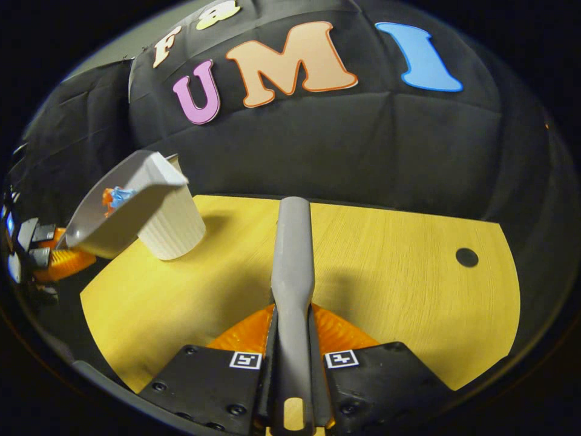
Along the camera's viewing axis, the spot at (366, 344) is 7.5 centimetres out.
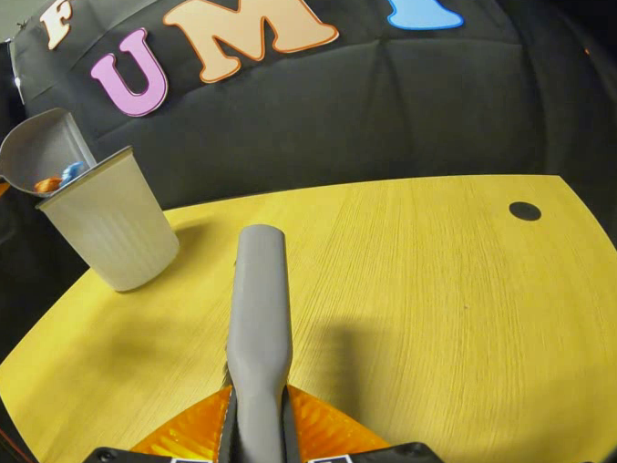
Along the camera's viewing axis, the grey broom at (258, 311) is 13.5 centimetres out.
